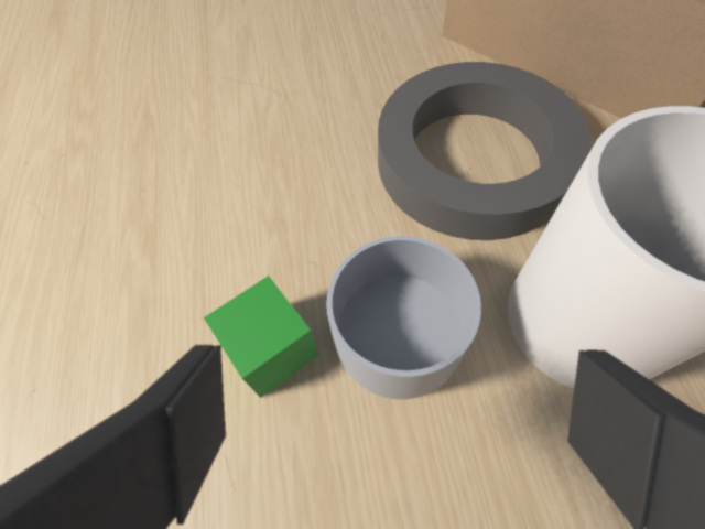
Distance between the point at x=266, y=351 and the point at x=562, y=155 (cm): 17.9
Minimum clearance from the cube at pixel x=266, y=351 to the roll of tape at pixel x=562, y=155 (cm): 8.5
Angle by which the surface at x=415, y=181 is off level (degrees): 0
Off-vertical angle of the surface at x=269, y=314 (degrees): 90
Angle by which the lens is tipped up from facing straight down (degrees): 29
